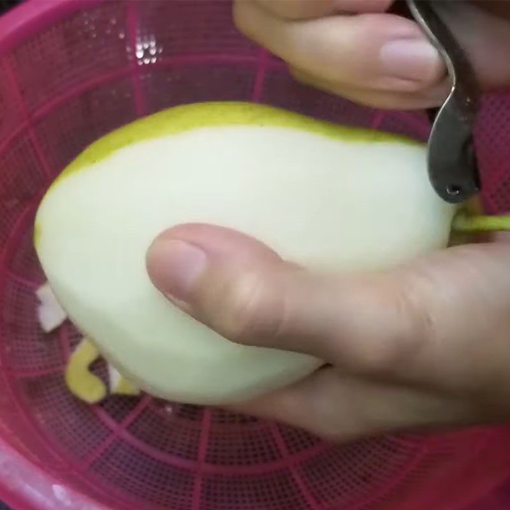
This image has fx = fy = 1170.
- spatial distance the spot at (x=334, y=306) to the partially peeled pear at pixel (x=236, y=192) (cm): 4.5
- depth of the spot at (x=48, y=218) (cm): 32.1
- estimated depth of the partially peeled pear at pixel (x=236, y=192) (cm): 30.4
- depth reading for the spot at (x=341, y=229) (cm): 30.6
